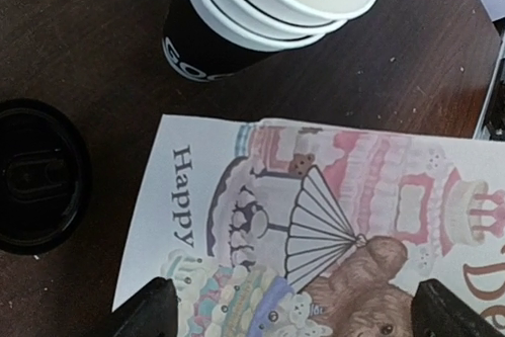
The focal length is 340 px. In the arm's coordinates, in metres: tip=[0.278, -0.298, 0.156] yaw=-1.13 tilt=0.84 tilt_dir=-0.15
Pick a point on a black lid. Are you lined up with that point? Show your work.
Black lid: at (25, 160)
Going straight down, the gripper lands at: (181, 246)
Gap right in the picture ≈ -0.108 m
Gap up in the picture ≈ 0.047 m
Picture right, in the arm's axes = (cos(yaw), sin(yaw)) = (cos(-1.13), sin(-1.13)) = (0.427, -0.904)
Picture up, in the arm's axes = (-sin(yaw), cos(yaw)) = (0.904, 0.427)
Move = gap right × picture right + gap up × picture up = -0.108 × (0.427, -0.904) + 0.047 × (0.904, 0.427) = (-0.004, 0.118) m
Target = tip + move = (0.278, -0.298) + (-0.004, 0.118) = (0.274, -0.180) m
Distance to move = √((-0.004)² + 0.118²) = 0.118 m
Lined up (within 0.02 m)? 0.118 ≥ 0.02, so no
